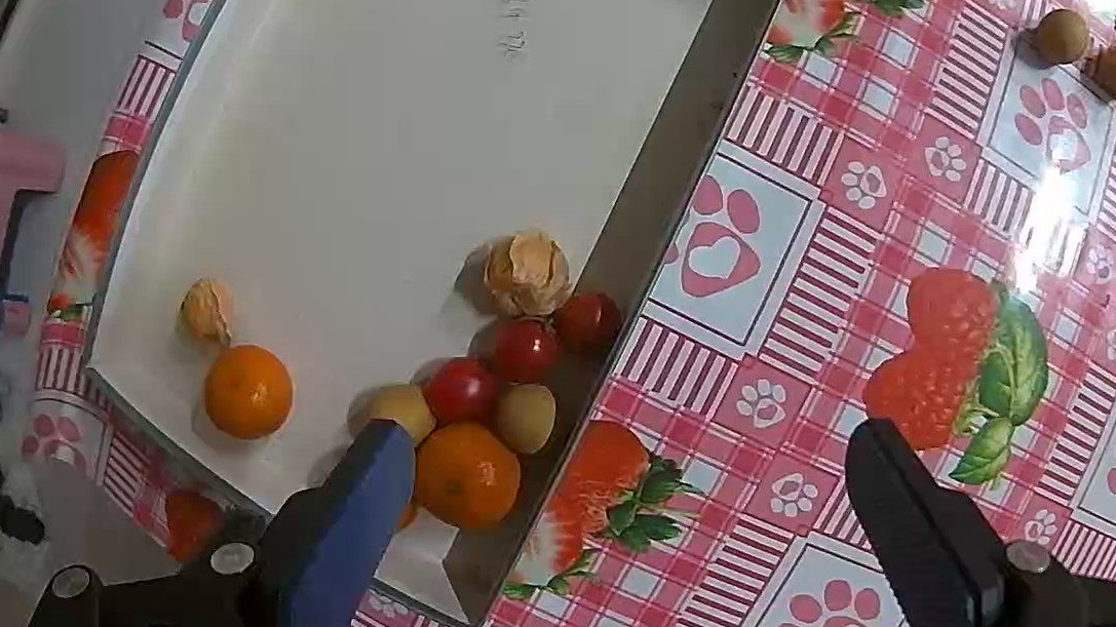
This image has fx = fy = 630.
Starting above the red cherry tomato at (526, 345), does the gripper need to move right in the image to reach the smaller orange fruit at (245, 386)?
No
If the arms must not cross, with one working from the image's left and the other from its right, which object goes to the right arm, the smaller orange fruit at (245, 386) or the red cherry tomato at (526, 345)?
The red cherry tomato
